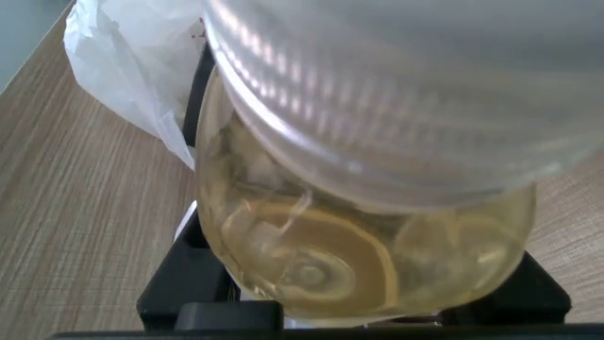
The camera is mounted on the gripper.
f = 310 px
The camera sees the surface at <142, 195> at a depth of 26.3 cm.
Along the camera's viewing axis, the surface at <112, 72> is 24.0 cm out.
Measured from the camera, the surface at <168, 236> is 25.5 cm away.
